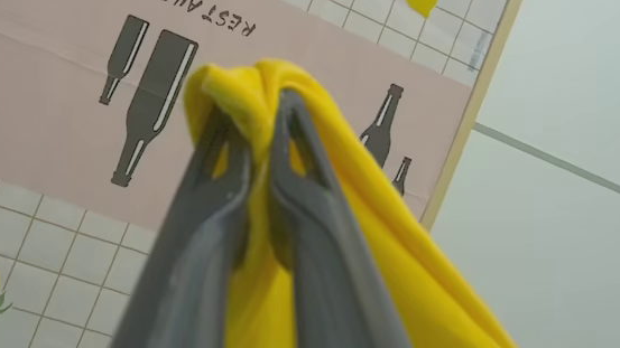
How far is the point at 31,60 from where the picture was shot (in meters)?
0.535

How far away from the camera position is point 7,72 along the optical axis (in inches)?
20.90

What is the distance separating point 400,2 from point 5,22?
445 mm

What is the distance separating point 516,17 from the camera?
2.240 ft

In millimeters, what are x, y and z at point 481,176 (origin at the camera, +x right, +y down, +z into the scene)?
(217, -1, 749)

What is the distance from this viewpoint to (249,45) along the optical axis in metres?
0.596

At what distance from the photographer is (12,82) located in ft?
1.755

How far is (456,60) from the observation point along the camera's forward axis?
0.684m

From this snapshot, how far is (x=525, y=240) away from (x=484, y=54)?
0.266 m

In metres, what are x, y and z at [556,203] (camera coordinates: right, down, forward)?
(0.323, 0.034, 0.788)

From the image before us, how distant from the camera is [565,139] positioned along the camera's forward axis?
76.6 cm

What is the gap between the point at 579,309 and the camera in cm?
92.1

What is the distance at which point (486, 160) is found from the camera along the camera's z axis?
74.0 centimetres

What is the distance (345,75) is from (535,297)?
0.447m

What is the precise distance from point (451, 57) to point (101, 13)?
0.417 meters

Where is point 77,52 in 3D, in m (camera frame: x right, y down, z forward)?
(-0.246, -0.128, 0.546)
